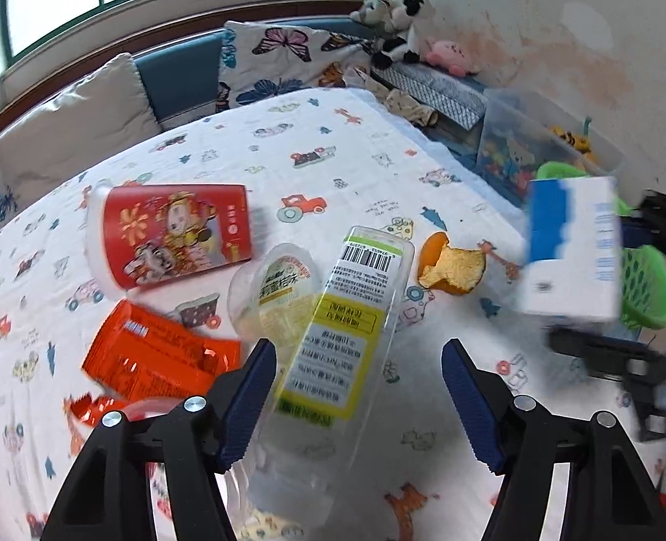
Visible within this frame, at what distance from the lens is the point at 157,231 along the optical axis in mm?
173

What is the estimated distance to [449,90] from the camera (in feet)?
2.891

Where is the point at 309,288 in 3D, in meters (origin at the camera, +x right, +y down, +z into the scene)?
(-0.015, 0.012, 0.197)

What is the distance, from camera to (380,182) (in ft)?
0.979

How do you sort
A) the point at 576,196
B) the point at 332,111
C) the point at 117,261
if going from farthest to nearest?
the point at 332,111 → the point at 117,261 → the point at 576,196

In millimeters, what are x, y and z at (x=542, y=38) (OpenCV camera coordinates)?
(678, -777, 612)

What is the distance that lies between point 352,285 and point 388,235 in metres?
0.043

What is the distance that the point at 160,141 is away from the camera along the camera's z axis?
36.1 centimetres

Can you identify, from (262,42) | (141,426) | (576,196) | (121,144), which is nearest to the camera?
(141,426)

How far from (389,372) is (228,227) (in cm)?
14.0

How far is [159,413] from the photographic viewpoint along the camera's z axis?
12.9 centimetres

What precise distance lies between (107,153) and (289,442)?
1.012m

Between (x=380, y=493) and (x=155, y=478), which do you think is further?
(x=380, y=493)

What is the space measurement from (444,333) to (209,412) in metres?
0.168

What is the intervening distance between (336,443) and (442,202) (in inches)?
9.54

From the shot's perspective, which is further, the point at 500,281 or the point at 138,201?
the point at 500,281

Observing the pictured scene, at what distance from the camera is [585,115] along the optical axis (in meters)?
0.634

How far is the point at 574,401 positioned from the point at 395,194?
0.245 meters

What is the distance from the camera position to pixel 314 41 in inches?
35.05

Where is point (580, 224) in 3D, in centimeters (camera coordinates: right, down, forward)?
(9.8, -1.8, 9.2)

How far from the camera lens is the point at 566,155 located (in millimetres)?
560

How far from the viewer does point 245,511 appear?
128mm

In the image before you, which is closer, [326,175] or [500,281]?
[500,281]
